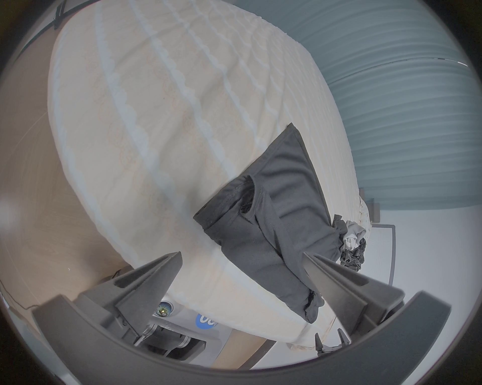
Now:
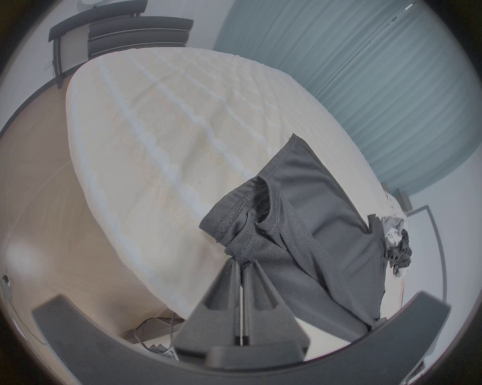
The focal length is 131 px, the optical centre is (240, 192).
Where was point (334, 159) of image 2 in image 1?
[321, 157]
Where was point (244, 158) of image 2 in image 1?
[227, 147]
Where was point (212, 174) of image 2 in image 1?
[190, 162]
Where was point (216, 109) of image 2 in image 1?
[212, 82]
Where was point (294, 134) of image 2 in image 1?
[291, 125]
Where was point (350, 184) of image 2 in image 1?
[327, 185]
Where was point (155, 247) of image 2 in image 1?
[132, 230]
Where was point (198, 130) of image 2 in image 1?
[185, 107]
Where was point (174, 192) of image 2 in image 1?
[150, 180]
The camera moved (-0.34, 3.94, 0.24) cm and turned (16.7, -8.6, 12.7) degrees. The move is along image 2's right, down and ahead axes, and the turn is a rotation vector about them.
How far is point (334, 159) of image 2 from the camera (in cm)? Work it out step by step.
Match in image 1: (321, 157)
Lens distortion: too large to triangulate
Depth: about 35.7 cm
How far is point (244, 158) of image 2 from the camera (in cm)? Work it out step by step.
Match in image 1: (227, 147)
Lens distortion: small
Without the rotation = (227, 147) rotated by (-16.7, 8.6, -12.7) degrees = (242, 188)
Parallax in y = 188 - 158 = 30 px
Pixels from centre = 188 - 192 = -4 px
Depth = (focal length * move down - pixels from centre * move ahead) / parallax = (131 * 3.94 - (-4) * 0.24) / 30 = (516.14 - (-0.96)) / 30 = 517.1 / 30 = 17.2 cm
